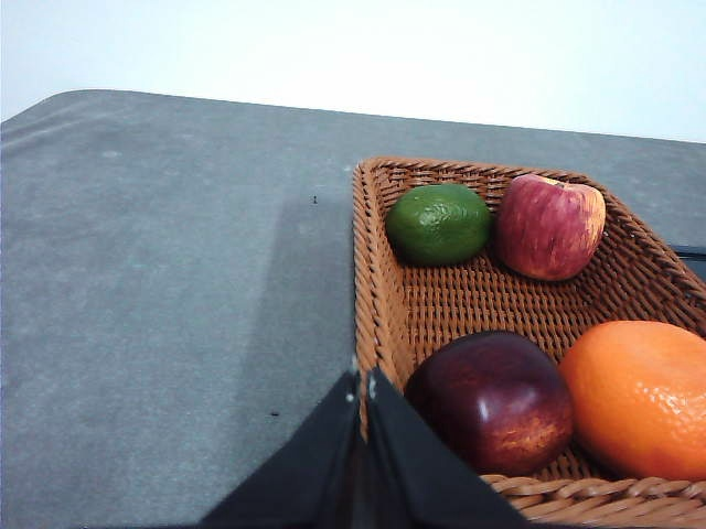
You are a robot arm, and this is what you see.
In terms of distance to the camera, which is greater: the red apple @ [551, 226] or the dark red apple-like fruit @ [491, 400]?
The red apple sits farther back.

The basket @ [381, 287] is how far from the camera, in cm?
25 cm from the camera.

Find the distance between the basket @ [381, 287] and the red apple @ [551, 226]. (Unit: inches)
Approximately 6 in.

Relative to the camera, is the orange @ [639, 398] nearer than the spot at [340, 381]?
no

